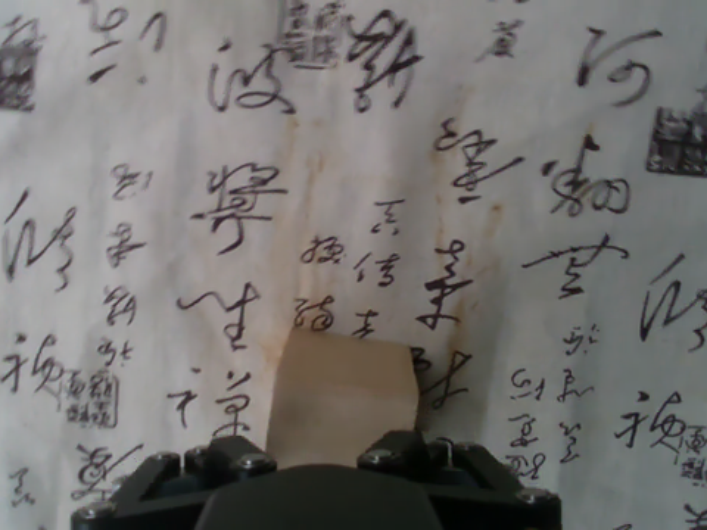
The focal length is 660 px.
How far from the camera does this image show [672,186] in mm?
302

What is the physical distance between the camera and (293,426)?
26.8 centimetres

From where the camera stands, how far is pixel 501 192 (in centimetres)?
30.4

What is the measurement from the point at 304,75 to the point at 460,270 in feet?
0.37

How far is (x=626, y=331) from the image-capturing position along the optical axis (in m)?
0.32

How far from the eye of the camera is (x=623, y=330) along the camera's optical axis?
1.047 ft

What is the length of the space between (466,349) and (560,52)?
140 millimetres

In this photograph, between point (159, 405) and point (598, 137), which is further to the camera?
point (159, 405)

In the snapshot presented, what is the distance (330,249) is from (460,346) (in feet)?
0.26

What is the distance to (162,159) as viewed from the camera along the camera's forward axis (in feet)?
1.00

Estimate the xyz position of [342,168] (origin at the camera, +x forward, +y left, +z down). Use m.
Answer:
(0.304, 0.005, -0.044)

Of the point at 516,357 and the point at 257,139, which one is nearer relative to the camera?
the point at 257,139

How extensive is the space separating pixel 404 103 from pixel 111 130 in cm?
13.4

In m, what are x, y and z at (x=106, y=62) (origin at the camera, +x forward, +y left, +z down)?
(0.293, 0.110, -0.090)

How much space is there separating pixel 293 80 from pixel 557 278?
151 millimetres

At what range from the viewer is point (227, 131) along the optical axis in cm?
30.1

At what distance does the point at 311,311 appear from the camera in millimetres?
319

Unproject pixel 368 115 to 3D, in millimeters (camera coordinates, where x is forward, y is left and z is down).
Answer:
(298, -7, -67)

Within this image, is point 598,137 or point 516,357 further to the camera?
point 516,357

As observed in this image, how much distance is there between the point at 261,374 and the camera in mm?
326
